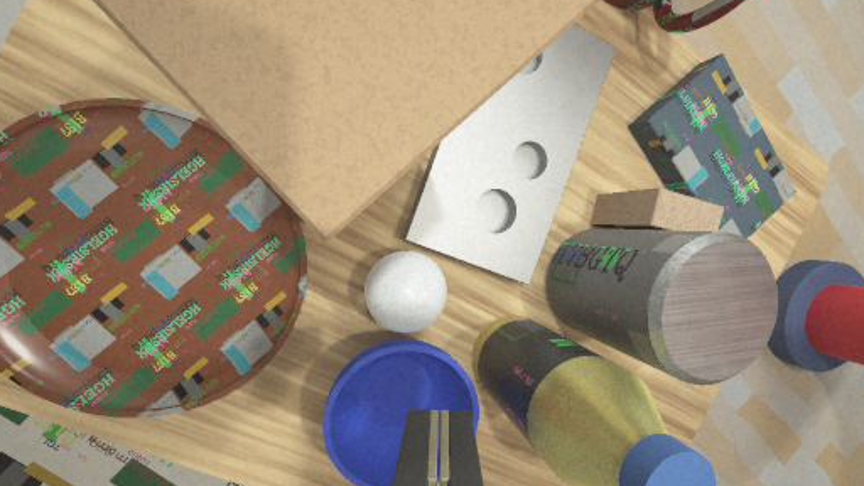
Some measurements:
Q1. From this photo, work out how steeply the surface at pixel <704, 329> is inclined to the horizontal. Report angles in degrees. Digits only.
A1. 0

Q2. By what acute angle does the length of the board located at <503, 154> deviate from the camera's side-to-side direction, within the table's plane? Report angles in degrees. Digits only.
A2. 70

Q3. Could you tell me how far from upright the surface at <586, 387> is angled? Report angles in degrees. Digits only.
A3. 27

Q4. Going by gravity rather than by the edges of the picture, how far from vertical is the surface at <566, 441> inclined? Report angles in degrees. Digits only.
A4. 27

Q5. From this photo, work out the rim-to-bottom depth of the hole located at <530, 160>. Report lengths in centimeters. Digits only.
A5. 1.1

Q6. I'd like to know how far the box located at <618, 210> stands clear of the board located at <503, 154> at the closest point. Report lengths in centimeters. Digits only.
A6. 3.3

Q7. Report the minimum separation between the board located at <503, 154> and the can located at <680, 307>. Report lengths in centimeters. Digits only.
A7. 1.5

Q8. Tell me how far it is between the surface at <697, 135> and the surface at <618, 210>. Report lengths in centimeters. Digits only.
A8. 8.1

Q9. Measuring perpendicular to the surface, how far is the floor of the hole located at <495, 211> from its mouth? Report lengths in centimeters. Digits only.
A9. 1.3

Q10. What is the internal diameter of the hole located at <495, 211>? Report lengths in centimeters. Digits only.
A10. 2.7

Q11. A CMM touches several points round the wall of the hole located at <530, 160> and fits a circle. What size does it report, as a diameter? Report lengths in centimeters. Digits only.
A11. 2.3

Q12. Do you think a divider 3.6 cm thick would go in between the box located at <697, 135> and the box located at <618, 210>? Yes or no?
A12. No.

